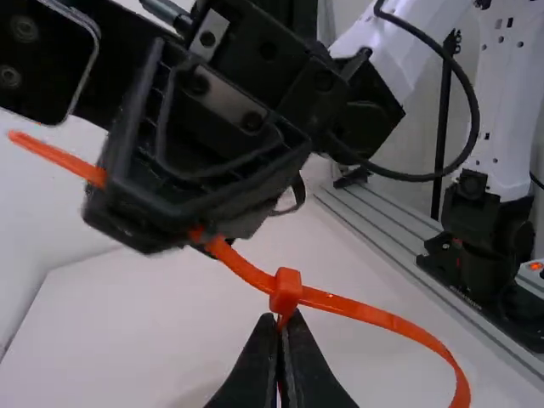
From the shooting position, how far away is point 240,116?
0.114 metres

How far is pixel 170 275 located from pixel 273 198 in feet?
2.069

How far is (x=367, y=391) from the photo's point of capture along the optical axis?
1.275 feet

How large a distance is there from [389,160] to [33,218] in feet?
3.081

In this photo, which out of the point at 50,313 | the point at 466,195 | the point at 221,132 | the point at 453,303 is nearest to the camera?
the point at 221,132

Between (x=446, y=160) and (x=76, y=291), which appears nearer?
(x=76, y=291)

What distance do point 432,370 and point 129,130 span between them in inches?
17.59

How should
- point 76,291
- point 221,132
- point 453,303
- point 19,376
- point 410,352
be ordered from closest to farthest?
point 221,132
point 410,352
point 453,303
point 19,376
point 76,291

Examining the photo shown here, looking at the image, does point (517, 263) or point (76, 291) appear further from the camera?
point (76, 291)

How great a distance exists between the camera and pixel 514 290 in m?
0.432

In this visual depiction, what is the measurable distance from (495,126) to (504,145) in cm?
2.2

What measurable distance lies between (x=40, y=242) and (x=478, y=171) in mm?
892

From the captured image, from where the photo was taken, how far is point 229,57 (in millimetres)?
125

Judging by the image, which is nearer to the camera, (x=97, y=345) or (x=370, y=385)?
(x=370, y=385)

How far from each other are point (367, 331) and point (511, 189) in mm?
257

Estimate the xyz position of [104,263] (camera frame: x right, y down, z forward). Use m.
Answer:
(-0.415, 0.132, 0.780)

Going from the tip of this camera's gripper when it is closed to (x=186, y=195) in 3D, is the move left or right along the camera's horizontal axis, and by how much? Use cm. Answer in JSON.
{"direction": "left", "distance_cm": 1.8}

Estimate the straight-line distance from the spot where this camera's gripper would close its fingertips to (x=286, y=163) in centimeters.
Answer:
4.8

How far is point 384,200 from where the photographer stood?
29.07 inches

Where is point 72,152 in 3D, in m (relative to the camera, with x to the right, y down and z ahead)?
(-0.455, -0.121, 0.724)

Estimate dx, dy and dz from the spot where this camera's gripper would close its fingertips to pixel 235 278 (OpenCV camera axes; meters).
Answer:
(-0.084, 0.102, 0.541)

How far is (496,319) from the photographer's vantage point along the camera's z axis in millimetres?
408

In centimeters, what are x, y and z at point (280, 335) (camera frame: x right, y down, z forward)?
(0.0, 3.1, 7.9)

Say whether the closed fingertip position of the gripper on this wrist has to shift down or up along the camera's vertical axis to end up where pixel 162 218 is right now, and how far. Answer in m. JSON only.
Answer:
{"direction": "up", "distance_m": 0.033}

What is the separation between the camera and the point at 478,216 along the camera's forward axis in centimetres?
37.1

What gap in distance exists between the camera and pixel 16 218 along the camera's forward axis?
73.5 cm

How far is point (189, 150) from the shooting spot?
4.30 inches
